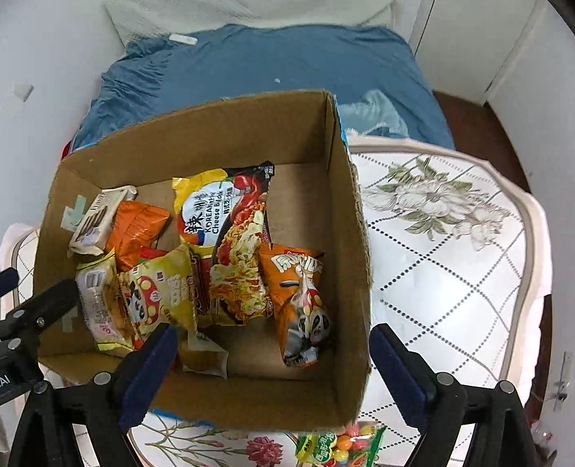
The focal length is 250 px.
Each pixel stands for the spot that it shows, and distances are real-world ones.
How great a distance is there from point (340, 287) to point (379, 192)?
0.128 meters

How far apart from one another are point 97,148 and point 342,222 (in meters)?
0.265

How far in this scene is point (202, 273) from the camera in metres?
0.214

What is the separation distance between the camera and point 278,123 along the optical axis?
0.215 metres

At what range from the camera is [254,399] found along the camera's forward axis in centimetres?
15.9

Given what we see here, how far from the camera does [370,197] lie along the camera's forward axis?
267 millimetres

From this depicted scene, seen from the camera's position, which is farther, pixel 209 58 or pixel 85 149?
pixel 209 58

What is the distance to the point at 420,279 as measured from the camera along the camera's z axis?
0.197 meters

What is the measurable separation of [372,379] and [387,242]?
129mm

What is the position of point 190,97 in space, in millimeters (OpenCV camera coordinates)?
(-342, -504, 772)

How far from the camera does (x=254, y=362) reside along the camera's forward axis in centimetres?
21.8

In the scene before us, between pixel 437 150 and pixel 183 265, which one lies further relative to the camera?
pixel 437 150

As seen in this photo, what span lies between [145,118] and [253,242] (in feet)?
2.772

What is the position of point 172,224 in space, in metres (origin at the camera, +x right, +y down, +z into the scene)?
(-0.132, -0.013, 0.268)

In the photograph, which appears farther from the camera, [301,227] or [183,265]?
[301,227]

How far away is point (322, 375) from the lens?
21.0 cm

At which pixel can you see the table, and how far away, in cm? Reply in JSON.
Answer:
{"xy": [456, 264], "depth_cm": 19.2}

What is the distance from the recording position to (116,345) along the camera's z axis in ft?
0.731
